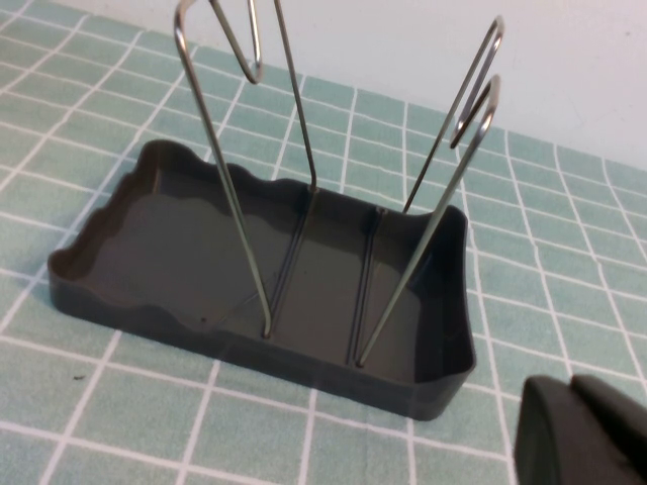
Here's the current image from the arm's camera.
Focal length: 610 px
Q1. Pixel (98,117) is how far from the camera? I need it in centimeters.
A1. Roughly 49.2 centimeters.

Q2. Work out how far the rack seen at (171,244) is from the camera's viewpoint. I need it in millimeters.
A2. Roughly 404 millimeters.

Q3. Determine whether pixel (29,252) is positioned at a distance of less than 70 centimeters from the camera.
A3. Yes.

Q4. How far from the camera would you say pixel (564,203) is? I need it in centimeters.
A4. Roughly 60.1 centimeters.

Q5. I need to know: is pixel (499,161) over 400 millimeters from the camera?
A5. Yes.

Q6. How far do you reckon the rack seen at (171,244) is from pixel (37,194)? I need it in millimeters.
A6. Roughly 91 millimeters.

